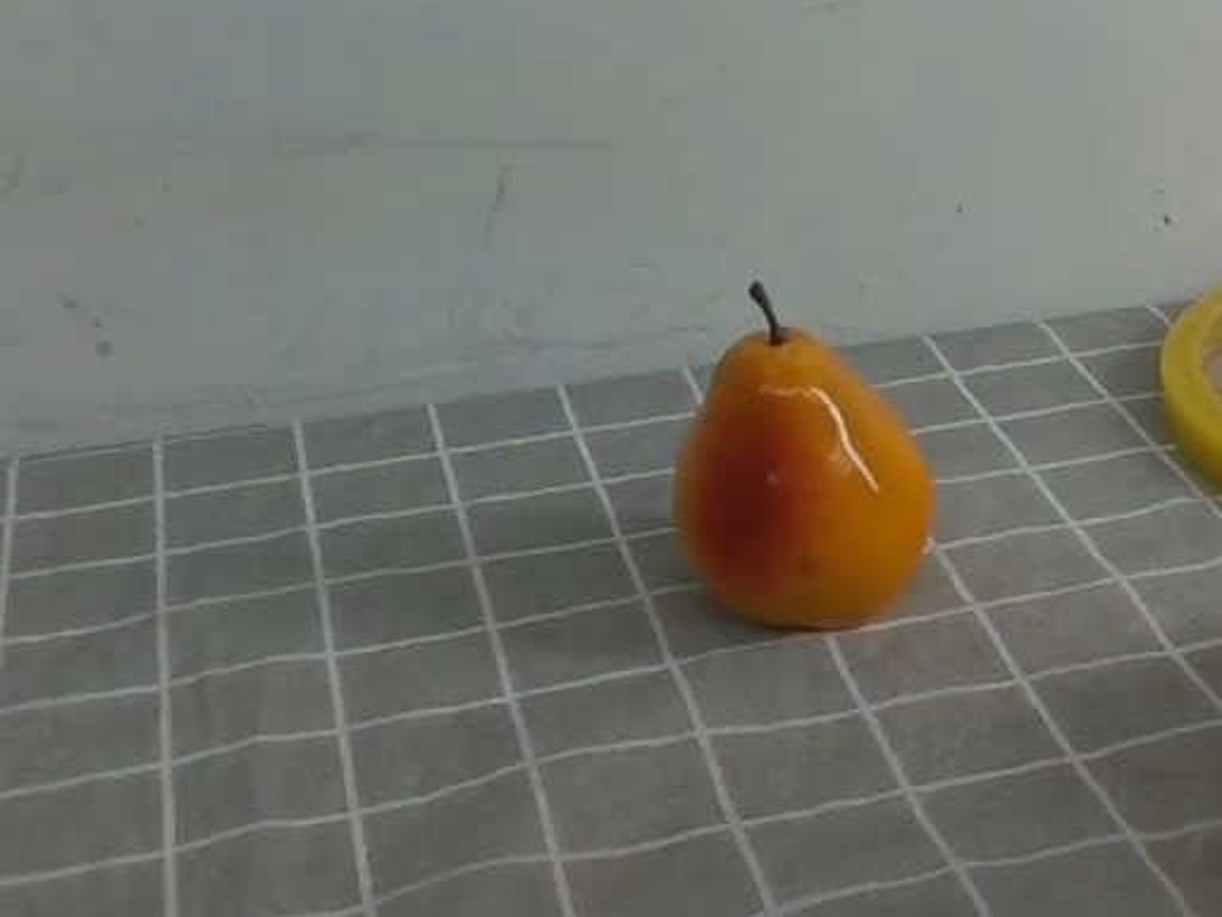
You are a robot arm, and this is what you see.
Prompt: Hit the pear sideways toward the farthest side edge of the frame. Which way is that, right or left?
Response: left

Prompt: If the pear were slid sideways to the farther side edge of the photo, which edge would it reach, right or left?
Response: left

